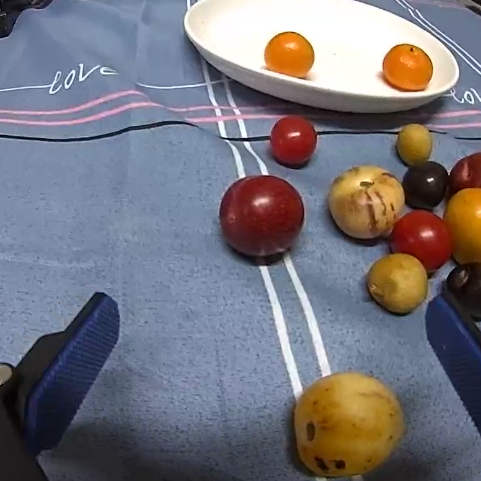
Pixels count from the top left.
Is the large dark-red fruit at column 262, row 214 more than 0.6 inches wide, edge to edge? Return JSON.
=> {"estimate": true}
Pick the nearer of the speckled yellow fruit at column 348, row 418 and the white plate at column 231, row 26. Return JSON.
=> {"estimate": "speckled yellow fruit"}
